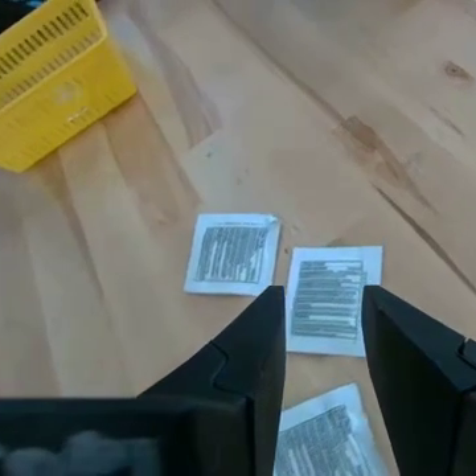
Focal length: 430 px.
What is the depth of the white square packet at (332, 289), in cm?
22.5
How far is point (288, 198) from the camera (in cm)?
25.7
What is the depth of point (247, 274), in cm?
24.3
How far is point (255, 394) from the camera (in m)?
0.060
